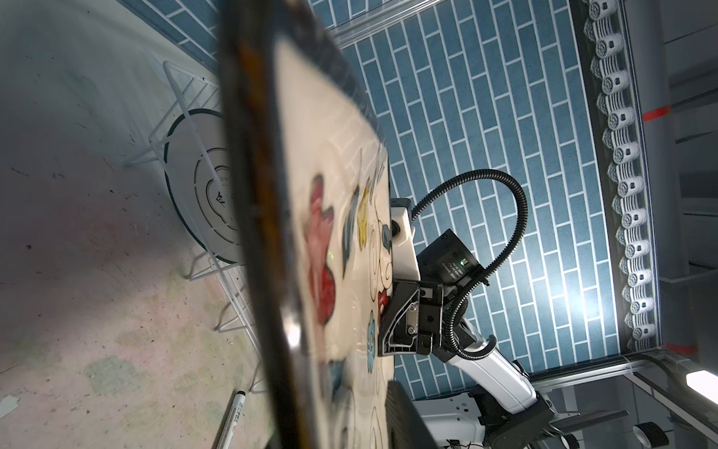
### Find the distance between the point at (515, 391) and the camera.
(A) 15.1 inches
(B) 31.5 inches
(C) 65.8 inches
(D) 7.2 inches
(A)

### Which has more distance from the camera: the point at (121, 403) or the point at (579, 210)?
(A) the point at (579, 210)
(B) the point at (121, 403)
(A)

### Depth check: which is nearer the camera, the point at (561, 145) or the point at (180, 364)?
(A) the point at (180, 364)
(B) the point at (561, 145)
(A)

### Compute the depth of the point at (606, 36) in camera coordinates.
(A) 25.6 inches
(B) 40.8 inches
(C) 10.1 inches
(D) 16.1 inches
(A)

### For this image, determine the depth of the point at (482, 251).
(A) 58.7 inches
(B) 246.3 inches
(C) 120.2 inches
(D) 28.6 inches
(D)

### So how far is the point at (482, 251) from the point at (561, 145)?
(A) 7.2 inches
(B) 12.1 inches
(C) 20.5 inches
(B)

